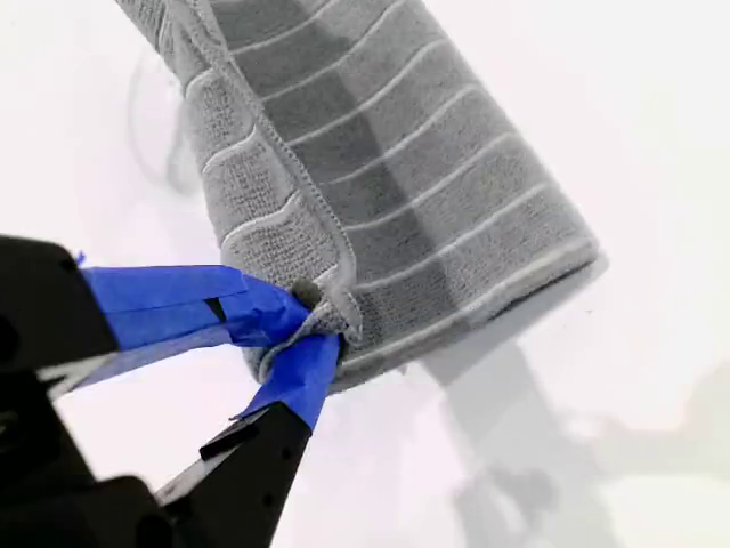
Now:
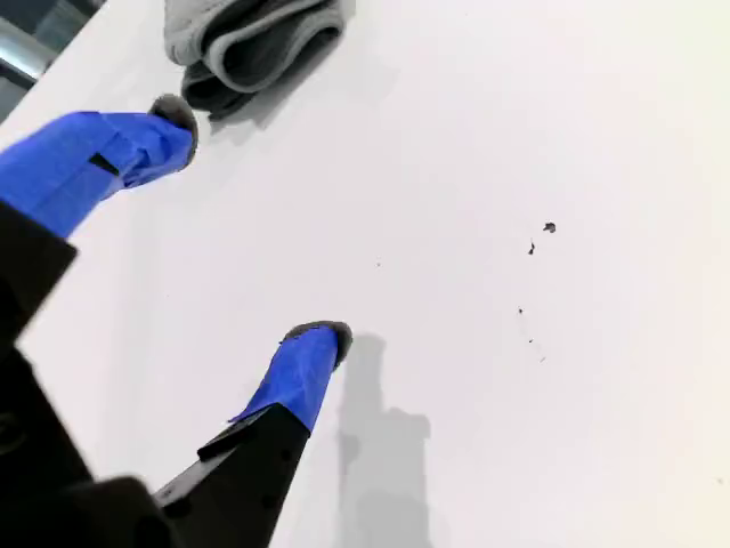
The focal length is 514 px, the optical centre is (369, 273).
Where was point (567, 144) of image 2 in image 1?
out of view
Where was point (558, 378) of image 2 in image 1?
out of view
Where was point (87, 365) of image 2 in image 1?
[321, 494]
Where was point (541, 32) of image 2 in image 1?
out of view
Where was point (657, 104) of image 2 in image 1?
out of view
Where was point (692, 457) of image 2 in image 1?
out of view
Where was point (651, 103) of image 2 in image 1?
out of view
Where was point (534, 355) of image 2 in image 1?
out of view
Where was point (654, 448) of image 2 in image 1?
out of view
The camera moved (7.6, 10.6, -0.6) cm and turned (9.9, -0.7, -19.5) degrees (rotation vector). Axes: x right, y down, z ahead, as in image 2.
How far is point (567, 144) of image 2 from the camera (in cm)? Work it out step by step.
Match in image 1: out of view, so can't triangulate
Estimated depth ~ 16.2 cm
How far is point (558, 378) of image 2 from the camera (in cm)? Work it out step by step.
Match in image 1: out of view, so can't triangulate
Estimated depth ~ 14.5 cm
